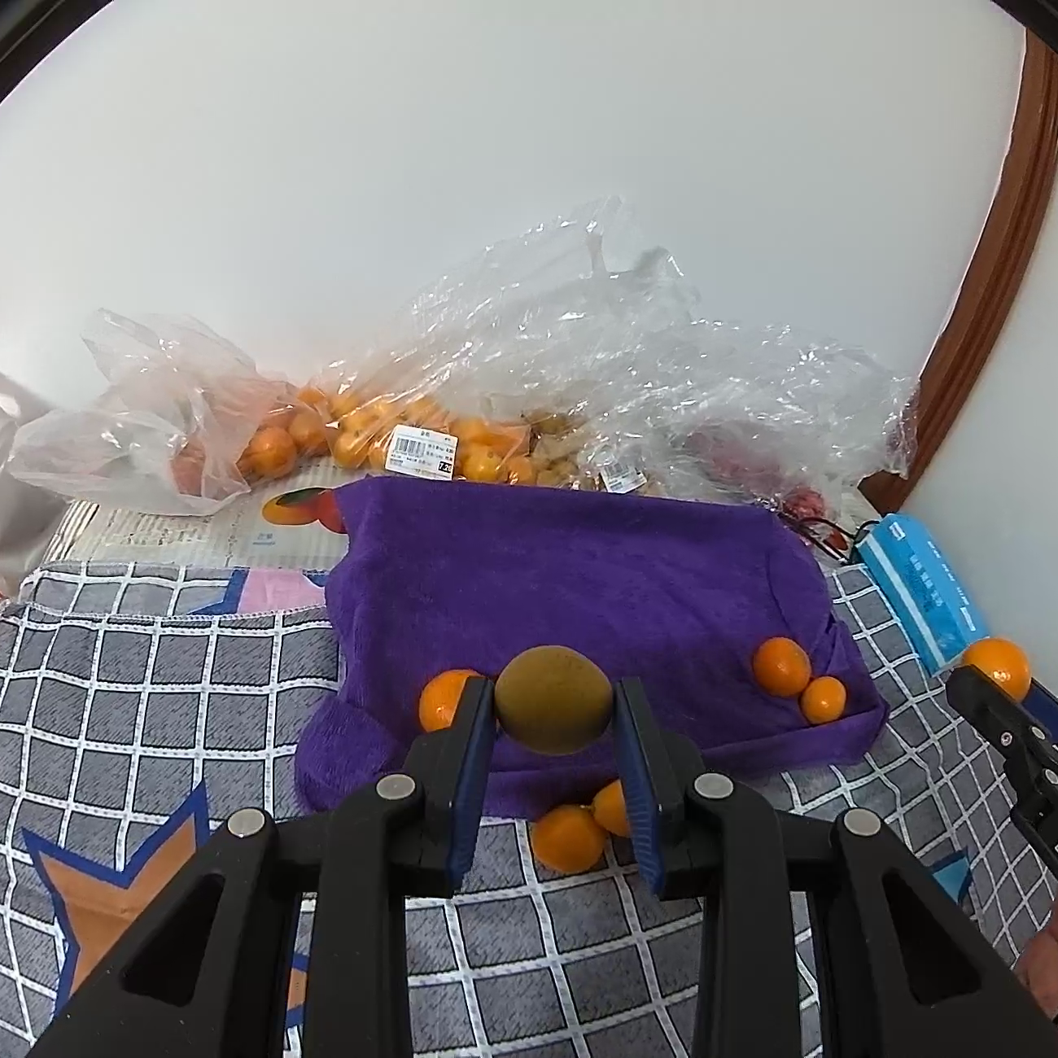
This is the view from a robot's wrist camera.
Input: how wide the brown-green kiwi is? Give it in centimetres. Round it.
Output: 3
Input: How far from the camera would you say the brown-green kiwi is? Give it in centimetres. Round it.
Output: 11
